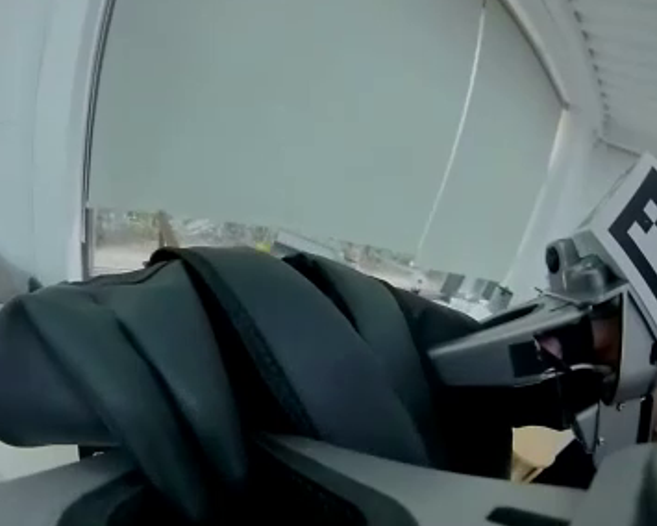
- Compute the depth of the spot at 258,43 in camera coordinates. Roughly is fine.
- 85 cm
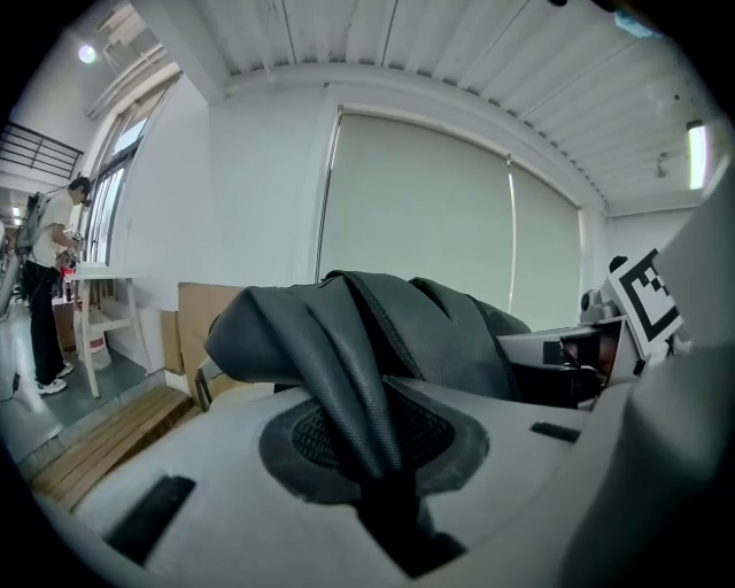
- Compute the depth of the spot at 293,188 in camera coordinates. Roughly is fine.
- 92 cm
